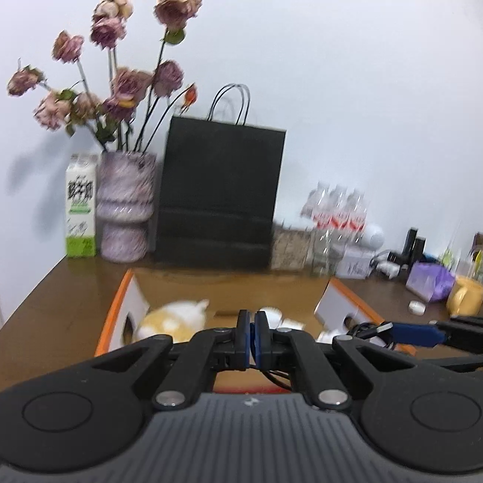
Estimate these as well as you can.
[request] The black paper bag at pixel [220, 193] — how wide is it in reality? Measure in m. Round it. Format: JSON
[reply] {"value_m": 0.26}
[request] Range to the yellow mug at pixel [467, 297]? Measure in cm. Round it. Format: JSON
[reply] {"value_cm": 51}
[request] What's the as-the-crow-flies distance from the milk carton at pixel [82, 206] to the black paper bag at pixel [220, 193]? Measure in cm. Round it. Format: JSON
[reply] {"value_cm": 32}
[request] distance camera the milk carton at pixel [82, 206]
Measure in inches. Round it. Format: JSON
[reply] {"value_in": 21}
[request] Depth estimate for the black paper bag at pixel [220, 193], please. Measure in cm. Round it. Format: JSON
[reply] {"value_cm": 60}
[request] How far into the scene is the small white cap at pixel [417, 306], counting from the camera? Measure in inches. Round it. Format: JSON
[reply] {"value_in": 22}
